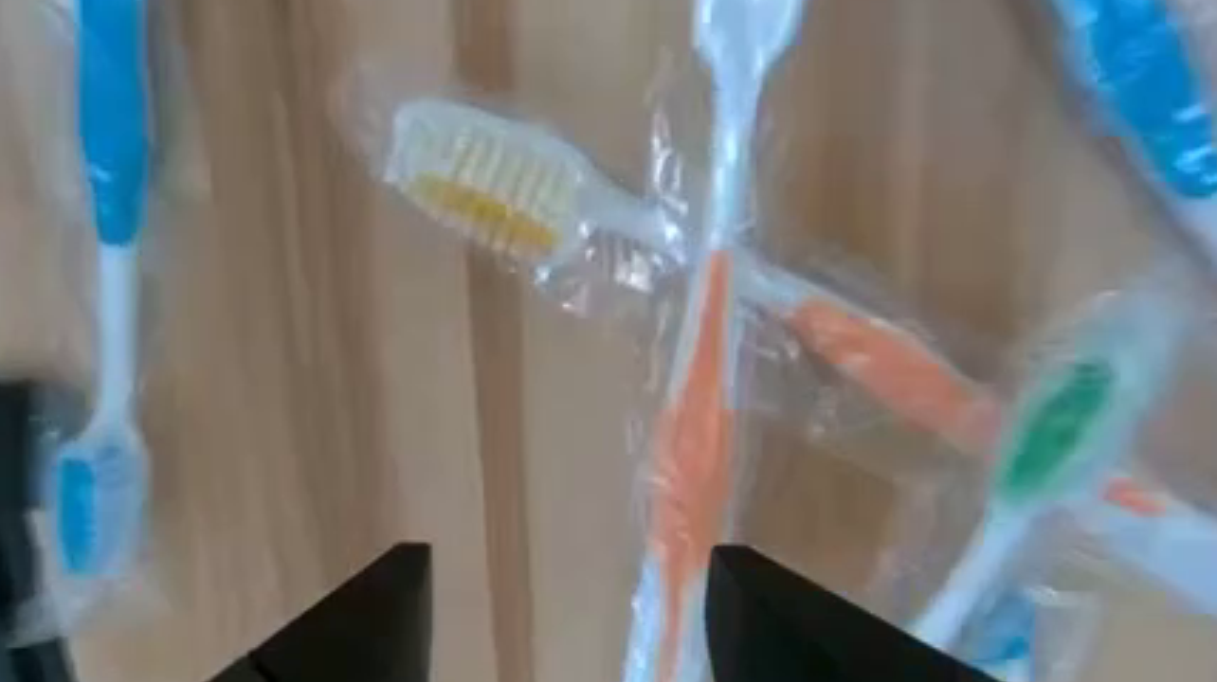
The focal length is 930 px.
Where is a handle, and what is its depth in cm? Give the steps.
Pixel: (1130, 52)
Edge pixels: (1079, 67), (1171, 23)
Span in the image = √((1171 − 1079)² + (67 − 23)²) = 102 px
Physical span ≈ 1.3 cm
Depth = focal length × physical span ÷ span in the image = 930 × 1.3 ÷ 102 = 11.9 cm
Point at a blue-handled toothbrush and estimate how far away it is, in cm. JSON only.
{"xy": [100, 464], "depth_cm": 16.7}
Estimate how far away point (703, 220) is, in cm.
14.0
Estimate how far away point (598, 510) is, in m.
0.163
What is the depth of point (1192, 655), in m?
0.150
